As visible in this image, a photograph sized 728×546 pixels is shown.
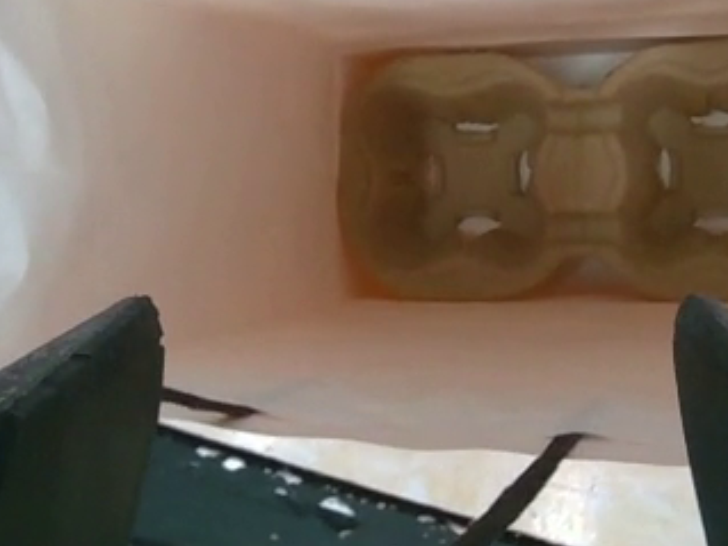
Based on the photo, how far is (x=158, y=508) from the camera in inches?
21.81

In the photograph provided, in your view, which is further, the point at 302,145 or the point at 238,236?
the point at 302,145

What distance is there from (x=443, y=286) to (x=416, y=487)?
0.359ft

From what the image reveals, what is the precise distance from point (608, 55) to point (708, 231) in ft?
0.30

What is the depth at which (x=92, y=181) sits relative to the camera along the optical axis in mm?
296

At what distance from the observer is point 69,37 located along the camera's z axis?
280 mm

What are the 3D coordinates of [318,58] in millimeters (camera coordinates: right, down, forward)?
(-19, -92, 422)

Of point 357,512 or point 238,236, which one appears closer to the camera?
point 238,236

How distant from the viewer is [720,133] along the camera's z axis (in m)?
0.42

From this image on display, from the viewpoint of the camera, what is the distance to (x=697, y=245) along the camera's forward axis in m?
0.42

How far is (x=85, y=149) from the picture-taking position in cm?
29.1

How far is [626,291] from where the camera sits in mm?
433

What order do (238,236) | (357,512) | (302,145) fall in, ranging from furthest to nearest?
1. (357,512)
2. (302,145)
3. (238,236)

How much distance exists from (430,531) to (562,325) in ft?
0.48

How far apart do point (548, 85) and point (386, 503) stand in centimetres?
22.3

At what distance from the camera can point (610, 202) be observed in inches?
16.81

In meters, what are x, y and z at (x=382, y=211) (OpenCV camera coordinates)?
(0.009, -0.028, 0.450)

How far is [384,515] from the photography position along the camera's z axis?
19.96 inches

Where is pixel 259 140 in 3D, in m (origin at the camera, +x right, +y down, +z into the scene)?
(-0.040, -0.051, 0.383)

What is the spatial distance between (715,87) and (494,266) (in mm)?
124

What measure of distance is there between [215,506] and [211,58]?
0.28 m

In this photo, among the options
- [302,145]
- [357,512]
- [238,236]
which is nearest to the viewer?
[238,236]
